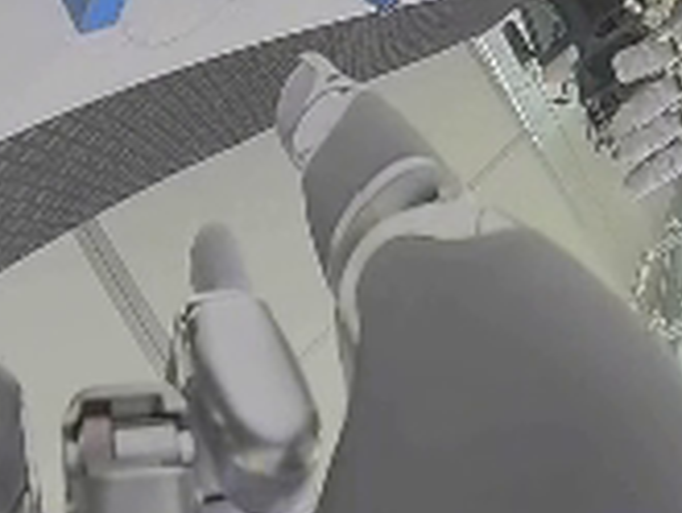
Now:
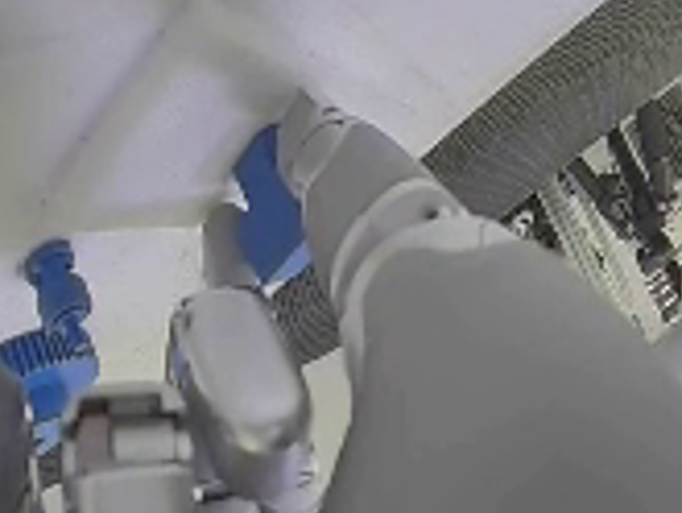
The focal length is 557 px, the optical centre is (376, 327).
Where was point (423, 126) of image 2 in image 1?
out of view
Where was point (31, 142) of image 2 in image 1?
out of view
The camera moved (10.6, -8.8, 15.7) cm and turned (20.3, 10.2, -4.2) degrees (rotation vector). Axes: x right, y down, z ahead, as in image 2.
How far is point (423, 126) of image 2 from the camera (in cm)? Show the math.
Same point in image 1: out of view, so can't triangulate
Depth ≈ 20.8 cm
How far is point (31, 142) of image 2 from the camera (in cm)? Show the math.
Same point in image 1: out of view, so can't triangulate
Depth ≈ 9.2 cm
